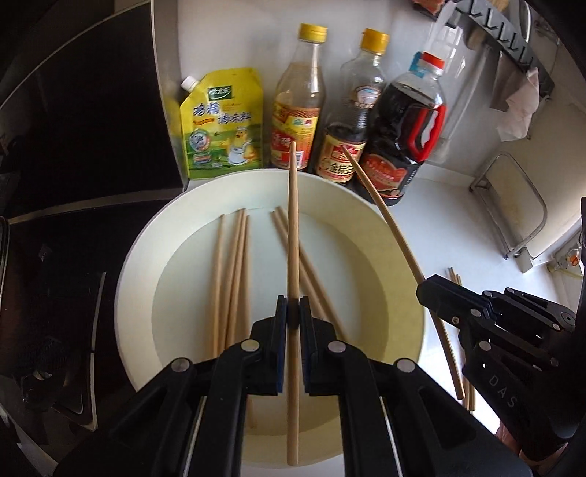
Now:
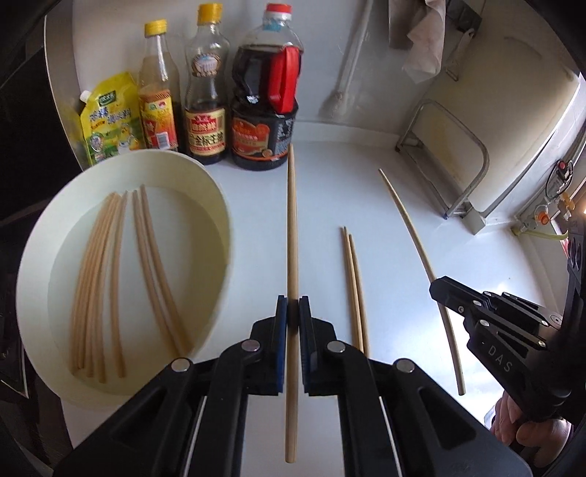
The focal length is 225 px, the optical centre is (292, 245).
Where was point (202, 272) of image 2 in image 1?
[368, 309]
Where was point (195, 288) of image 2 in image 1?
[364, 324]
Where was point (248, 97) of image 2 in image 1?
[396, 139]
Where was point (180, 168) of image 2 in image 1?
[340, 202]
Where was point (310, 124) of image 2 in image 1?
hidden
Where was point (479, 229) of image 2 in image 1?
[527, 268]
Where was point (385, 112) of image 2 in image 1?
[469, 157]
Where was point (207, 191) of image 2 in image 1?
[373, 232]
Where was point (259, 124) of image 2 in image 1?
[400, 168]
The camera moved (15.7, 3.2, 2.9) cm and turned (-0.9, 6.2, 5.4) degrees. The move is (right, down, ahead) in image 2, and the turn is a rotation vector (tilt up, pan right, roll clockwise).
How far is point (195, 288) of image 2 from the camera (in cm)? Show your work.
Same point in image 1: (364, 324)
Lens distortion: too large to triangulate
Depth by eye ≈ 20.5 cm
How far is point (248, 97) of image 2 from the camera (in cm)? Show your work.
Same point in image 1: (396, 139)
Lens distortion: too large to triangulate
Depth by eye ≈ 24.6 cm
